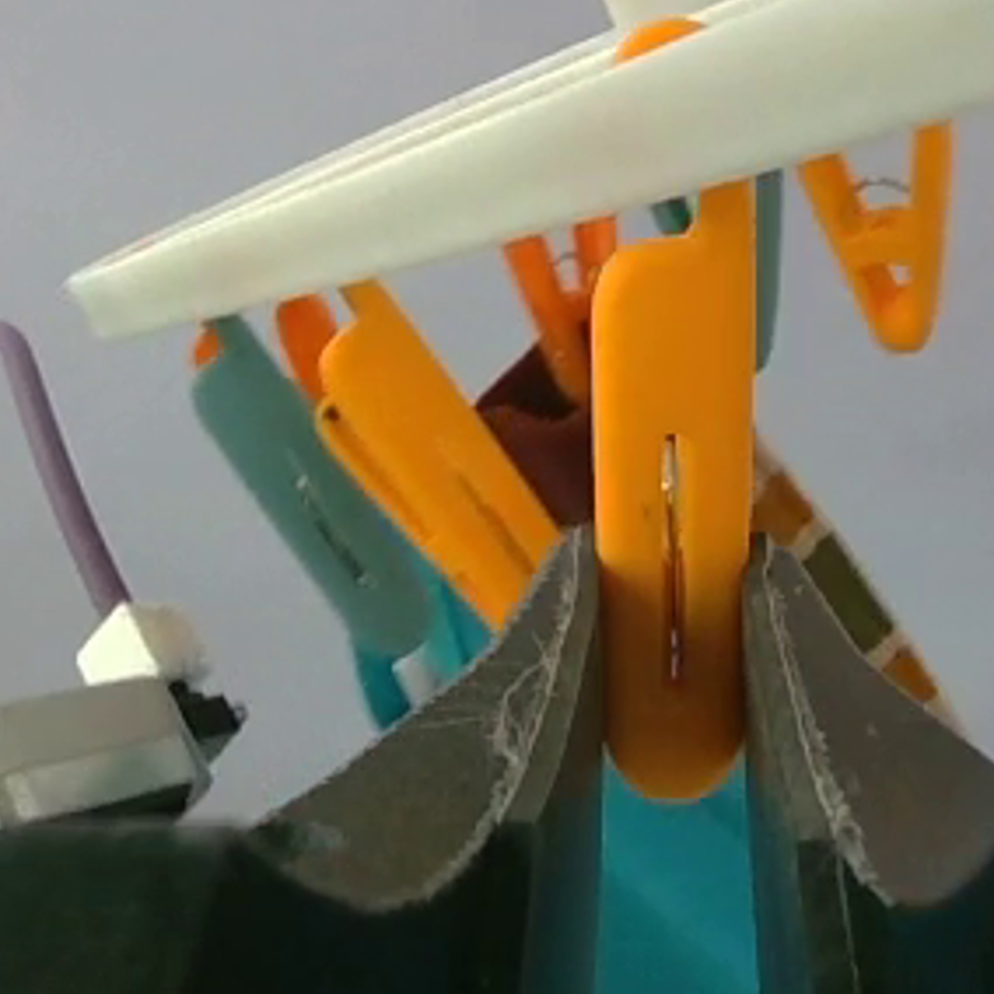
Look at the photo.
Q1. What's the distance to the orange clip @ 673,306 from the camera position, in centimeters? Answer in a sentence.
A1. The depth of the orange clip @ 673,306 is 12.6 centimeters.

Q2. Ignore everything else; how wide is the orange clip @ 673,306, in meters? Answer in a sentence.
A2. The orange clip @ 673,306 is approximately 0.015 meters in width.

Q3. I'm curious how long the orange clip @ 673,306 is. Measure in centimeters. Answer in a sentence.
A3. End to end, the orange clip @ 673,306 spans about 5.3 centimeters.

